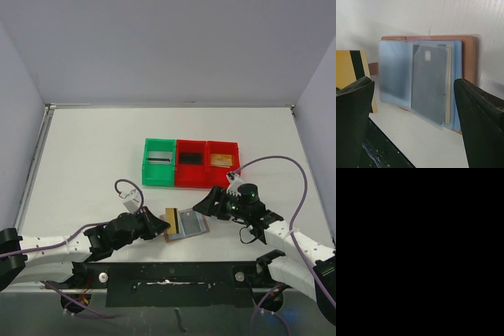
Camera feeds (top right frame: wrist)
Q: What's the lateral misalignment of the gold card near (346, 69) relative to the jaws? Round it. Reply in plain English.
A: Compared with the fingertips, the gold card near (346, 69) sits off to the side by 8 cm to the left.
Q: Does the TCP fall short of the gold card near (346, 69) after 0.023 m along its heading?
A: yes
